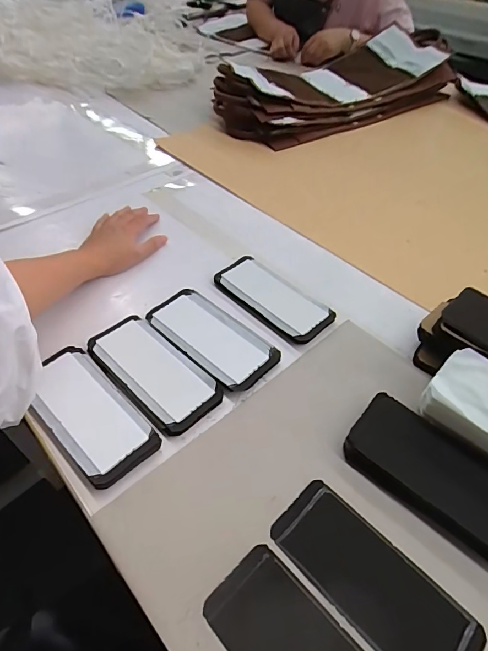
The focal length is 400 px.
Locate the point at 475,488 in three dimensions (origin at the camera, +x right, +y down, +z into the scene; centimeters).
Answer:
(20.7, 14.5, 36.0)

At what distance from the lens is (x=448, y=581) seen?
1.072 ft

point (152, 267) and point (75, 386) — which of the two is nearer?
point (75, 386)

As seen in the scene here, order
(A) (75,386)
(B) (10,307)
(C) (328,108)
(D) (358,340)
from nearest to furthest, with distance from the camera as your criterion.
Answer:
(B) (10,307) < (A) (75,386) < (D) (358,340) < (C) (328,108)

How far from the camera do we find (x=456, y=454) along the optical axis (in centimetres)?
38.3

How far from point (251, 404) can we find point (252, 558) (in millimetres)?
145

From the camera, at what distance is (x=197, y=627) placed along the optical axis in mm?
302

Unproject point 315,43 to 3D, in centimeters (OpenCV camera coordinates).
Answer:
(18.1, -71.3, 101.8)

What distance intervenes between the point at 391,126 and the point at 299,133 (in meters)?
0.216

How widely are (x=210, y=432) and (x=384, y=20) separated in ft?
3.822

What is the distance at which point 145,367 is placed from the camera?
449mm

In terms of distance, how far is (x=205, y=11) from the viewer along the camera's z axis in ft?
4.282

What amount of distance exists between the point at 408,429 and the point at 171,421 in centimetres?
23.6

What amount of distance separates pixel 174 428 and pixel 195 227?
1.159 feet

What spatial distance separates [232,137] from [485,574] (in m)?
0.806

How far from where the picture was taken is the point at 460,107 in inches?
34.81

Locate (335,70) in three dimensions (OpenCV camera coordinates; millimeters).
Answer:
(213, -592, 937)

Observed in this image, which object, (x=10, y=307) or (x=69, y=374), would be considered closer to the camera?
(x=10, y=307)

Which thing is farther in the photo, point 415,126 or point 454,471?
point 415,126

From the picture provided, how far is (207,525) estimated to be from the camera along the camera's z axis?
0.353 meters

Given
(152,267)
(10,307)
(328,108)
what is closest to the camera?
(10,307)

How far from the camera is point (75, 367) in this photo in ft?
1.486

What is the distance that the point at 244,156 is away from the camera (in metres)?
0.836
